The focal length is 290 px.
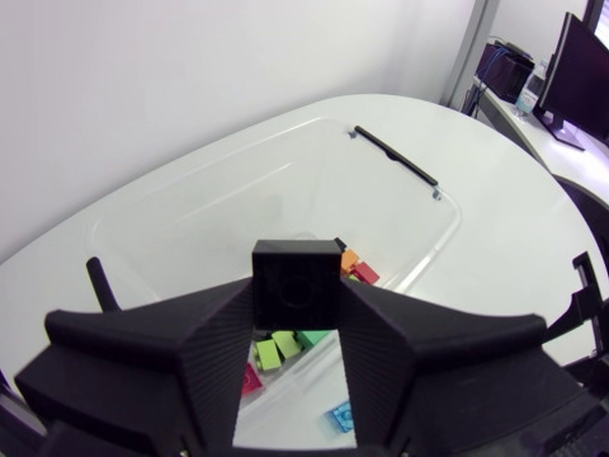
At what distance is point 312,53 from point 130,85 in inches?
15.94

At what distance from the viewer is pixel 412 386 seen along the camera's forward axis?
4.2cm

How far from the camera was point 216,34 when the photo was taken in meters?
0.386

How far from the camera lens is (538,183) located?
1.994 ft

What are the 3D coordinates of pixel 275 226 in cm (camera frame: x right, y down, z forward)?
(-3.6, -0.2, 35.8)

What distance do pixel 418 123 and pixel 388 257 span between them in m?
0.501

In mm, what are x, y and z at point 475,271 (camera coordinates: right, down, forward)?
(282, 75, 413)

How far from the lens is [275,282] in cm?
10.5

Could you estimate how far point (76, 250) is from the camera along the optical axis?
1.136 feet

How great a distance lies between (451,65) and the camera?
3.759 ft

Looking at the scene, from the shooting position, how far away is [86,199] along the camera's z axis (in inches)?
15.82

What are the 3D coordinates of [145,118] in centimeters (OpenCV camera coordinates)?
(-26.6, -17.9, 40.1)

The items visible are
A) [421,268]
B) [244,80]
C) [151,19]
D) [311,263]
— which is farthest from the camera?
[244,80]

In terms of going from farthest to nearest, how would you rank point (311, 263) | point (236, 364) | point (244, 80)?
point (244, 80)
point (311, 263)
point (236, 364)

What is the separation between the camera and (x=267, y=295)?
0.346ft

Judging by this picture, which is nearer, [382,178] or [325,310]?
[325,310]

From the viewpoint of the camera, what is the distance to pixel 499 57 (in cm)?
86.9

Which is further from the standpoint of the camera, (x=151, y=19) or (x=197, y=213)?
(x=151, y=19)

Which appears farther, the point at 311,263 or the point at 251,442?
the point at 251,442

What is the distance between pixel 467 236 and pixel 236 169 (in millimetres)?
413

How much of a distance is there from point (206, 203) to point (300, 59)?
1.524ft

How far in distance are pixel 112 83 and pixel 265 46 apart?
298 mm

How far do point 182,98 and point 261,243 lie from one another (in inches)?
17.20
